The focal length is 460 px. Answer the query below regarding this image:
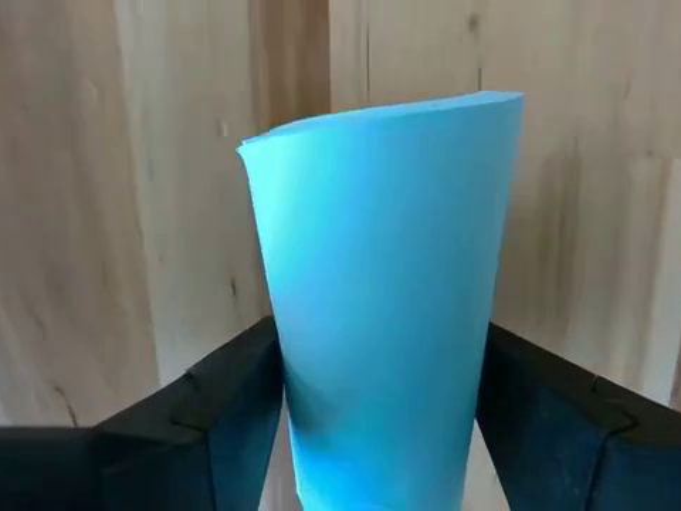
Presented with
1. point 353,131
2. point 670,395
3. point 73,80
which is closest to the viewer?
point 353,131

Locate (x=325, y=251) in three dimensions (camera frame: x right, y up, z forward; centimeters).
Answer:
(-0.2, 0.1, 6.9)

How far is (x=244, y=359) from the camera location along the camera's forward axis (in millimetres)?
79

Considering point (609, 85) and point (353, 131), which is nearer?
point (353, 131)

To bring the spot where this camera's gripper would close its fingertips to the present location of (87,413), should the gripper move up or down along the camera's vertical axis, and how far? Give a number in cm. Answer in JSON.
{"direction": "down", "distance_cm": 2.1}

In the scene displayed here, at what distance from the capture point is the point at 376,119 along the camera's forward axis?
0.060 metres

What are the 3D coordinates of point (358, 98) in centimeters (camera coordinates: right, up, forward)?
(0.4, 3.4, 10.1)

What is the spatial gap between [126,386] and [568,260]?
0.115 meters

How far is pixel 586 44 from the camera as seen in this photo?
3.93 inches

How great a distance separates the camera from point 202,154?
0.103 meters

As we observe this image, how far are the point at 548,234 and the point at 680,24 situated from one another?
52 mm

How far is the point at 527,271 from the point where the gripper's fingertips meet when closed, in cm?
3.9

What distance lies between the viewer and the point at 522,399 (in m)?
0.078

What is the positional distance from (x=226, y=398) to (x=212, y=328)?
50 mm

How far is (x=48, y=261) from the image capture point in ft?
0.354

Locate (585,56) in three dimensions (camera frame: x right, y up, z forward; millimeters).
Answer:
(54, 44, 100)

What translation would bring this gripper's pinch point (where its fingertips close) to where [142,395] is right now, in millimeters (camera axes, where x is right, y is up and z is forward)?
(-61, -16, 7)

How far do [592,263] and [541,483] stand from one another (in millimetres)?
60

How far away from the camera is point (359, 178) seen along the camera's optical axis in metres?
0.063

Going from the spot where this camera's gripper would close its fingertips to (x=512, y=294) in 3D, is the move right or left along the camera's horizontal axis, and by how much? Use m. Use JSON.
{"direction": "right", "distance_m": 0.032}

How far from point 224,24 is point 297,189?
0.052 meters

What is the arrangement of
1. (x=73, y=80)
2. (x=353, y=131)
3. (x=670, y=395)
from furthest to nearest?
(x=670, y=395) > (x=73, y=80) > (x=353, y=131)

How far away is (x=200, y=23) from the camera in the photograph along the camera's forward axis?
9.7cm

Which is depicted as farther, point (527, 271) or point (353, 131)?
point (527, 271)

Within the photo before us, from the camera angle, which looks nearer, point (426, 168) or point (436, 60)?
point (426, 168)

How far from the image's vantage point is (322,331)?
75 mm
